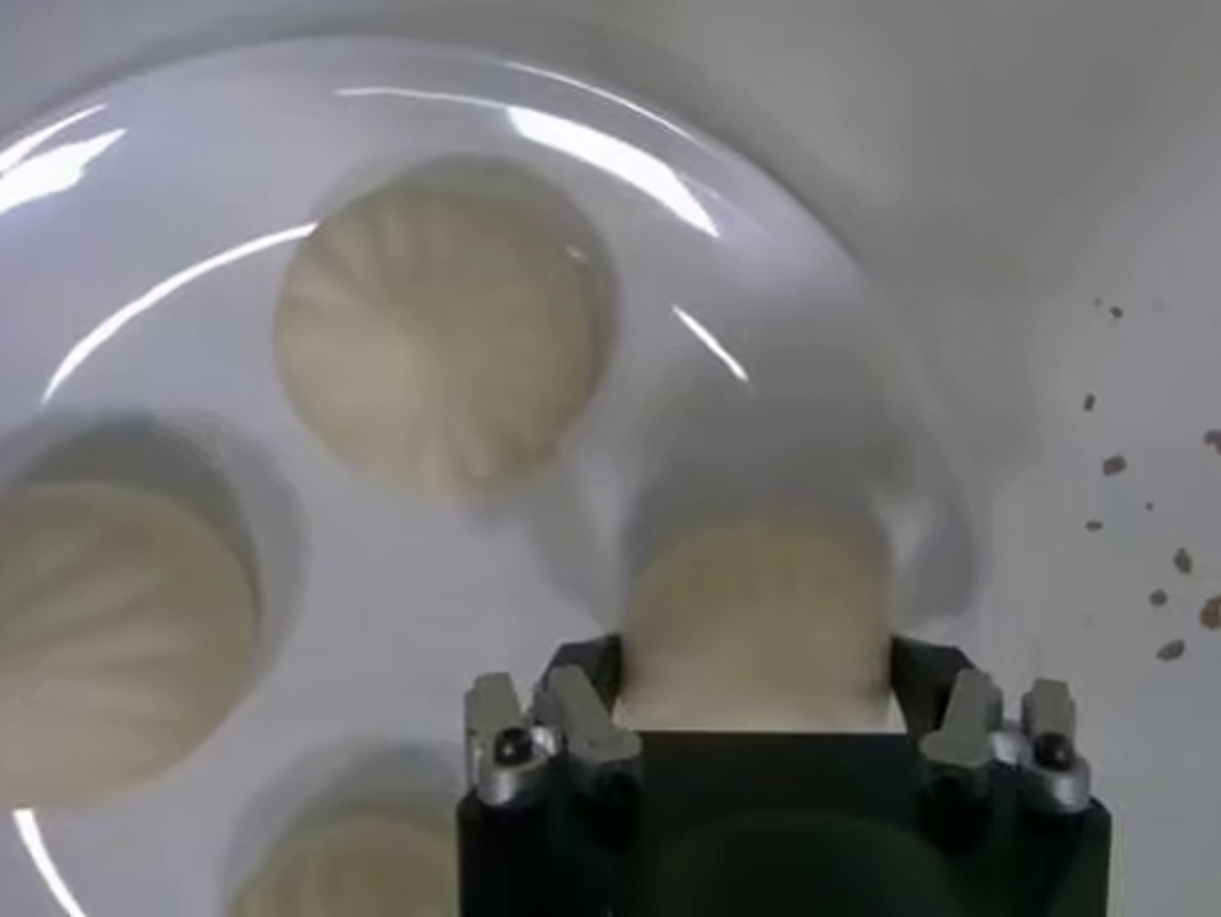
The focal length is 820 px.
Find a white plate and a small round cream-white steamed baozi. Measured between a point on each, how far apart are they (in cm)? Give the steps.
White plate: pixel (100, 247), depth ≈ 21.1 cm
Small round cream-white steamed baozi: pixel (78, 586), depth ≈ 18.1 cm
Difference across the image ≈ 8.5 cm
Depth difference = 21.1 − 18.1 = 3.0 cm
Total distance = √(difference across the image² + depth difference²) = √(8.5² + 3.0²) = 9.0 cm
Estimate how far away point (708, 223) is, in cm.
23.0
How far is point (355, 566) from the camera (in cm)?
23.3
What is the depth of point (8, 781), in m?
0.180
